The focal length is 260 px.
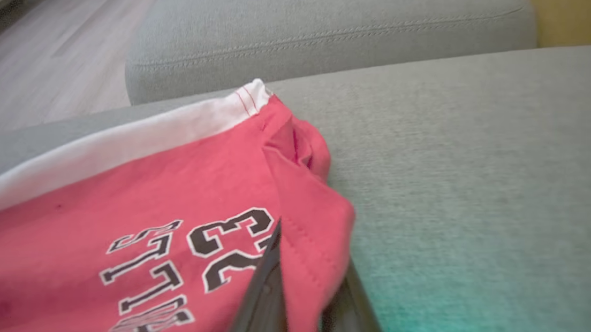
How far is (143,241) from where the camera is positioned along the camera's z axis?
0.110 metres

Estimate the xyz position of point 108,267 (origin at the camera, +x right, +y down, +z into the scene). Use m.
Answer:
(-0.074, 0.040, 0.101)

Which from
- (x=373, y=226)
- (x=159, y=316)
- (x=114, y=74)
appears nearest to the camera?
(x=159, y=316)

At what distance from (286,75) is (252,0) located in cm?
11.1

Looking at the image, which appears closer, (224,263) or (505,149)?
(224,263)

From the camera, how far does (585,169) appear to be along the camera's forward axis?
112 millimetres

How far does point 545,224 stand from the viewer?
9.8 centimetres

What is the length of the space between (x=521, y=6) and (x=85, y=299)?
1.565 feet

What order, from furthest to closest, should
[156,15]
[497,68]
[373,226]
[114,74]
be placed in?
[114,74]
[156,15]
[497,68]
[373,226]

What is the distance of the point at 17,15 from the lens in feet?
6.479

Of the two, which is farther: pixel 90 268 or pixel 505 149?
pixel 505 149

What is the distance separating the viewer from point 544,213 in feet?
0.331

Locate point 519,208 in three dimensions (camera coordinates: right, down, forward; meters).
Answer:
(0.093, 0.018, 0.104)

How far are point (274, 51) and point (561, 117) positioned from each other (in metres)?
0.276

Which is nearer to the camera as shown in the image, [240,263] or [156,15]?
[240,263]

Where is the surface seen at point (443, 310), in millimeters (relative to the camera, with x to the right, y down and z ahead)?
(50, 49, 83)

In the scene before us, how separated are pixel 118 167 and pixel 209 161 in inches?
1.89

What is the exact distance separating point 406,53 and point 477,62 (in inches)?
5.16

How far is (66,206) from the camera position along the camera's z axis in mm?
129

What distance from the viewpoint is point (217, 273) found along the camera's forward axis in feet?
0.301

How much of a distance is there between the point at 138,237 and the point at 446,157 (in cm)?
14.6

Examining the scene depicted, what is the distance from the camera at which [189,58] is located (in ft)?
1.111

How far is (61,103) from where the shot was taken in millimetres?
1012
